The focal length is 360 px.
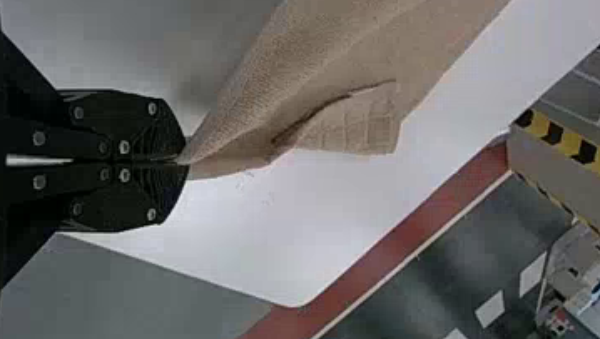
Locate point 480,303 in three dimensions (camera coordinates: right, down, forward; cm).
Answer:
(276.6, 204.7, 550.8)

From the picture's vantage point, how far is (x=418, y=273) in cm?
327.9

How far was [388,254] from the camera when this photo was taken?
2.692 metres

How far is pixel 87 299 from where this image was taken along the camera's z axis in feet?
4.892

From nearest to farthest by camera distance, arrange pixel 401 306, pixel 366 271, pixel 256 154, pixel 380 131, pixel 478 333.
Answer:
pixel 256 154, pixel 380 131, pixel 366 271, pixel 401 306, pixel 478 333

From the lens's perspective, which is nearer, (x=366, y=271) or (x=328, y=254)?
(x=328, y=254)

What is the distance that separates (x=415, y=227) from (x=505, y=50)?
2.331 metres

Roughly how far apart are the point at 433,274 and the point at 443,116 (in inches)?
135.85

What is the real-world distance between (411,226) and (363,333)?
1529mm

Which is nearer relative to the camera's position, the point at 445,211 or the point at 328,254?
the point at 328,254

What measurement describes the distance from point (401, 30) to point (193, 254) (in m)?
0.320

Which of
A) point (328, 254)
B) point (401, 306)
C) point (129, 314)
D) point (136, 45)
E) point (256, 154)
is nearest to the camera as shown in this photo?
point (136, 45)

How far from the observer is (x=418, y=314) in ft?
13.570

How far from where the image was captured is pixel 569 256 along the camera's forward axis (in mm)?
5736

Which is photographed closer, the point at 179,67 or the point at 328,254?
the point at 179,67

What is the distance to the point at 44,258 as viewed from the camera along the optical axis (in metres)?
1.256

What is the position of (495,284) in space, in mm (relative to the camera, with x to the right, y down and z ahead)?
(2884, 1700, 5287)

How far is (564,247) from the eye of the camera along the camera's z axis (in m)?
5.817

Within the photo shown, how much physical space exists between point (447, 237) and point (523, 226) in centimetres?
168.1

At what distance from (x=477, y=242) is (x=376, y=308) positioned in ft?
4.084

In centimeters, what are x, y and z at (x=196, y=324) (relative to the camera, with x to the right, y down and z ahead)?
(-55.9, 84.1, 199.7)

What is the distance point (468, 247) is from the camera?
357.8cm

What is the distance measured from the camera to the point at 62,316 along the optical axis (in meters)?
1.484
